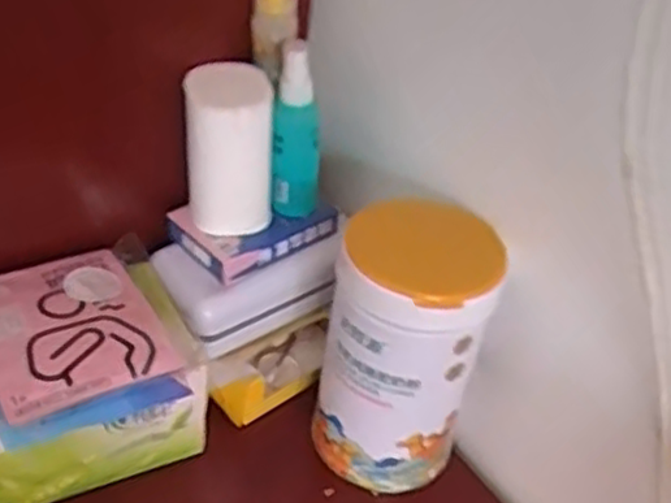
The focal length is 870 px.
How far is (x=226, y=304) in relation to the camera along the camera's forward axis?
0.627 meters

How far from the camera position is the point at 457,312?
0.524 m

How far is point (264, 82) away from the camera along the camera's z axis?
0.619m

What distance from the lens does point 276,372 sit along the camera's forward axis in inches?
27.26

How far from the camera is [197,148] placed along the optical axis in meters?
0.598

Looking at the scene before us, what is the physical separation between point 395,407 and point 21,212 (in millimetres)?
498

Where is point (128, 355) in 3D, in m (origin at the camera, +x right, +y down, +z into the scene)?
(-0.132, 0.066, 0.547)

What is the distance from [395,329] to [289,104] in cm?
17.6

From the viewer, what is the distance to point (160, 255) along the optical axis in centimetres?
64.6

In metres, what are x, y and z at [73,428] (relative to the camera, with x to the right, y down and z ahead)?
(-0.159, 0.108, 0.523)

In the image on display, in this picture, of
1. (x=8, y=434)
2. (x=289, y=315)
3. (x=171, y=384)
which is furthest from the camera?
(x=289, y=315)

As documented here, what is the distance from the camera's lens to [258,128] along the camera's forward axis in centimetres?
60.0

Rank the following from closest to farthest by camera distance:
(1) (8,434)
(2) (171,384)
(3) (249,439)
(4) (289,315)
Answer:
1. (1) (8,434)
2. (2) (171,384)
3. (4) (289,315)
4. (3) (249,439)

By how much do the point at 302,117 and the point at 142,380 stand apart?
0.211m

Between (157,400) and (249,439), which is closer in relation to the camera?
(157,400)

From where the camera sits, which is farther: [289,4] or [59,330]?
[289,4]

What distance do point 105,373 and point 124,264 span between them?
0.385 feet

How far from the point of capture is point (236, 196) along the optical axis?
62.7cm

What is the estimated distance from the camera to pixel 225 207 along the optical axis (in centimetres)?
62.5

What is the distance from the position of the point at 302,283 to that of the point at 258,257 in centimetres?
4.8

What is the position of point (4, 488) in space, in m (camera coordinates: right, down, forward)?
(-0.211, 0.151, 0.546)

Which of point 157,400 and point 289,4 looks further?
point 289,4

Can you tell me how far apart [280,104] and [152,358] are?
0.631ft
